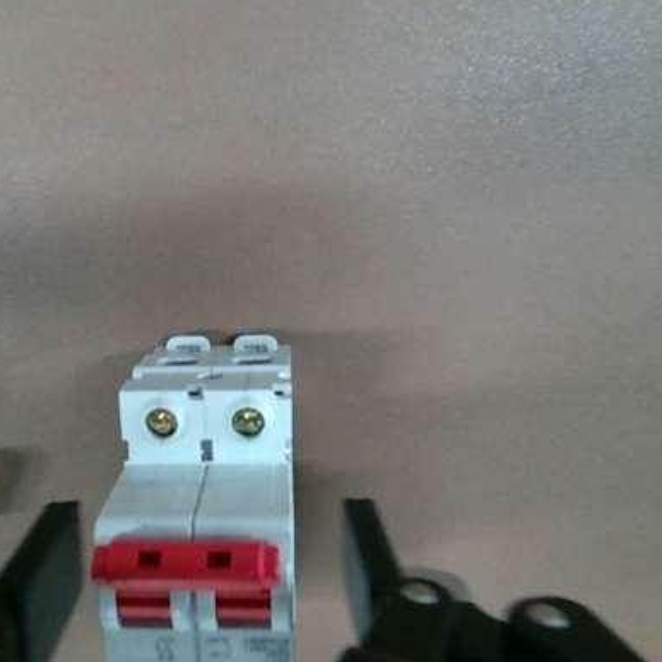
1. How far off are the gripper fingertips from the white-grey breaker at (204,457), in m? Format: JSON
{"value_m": 0.038}
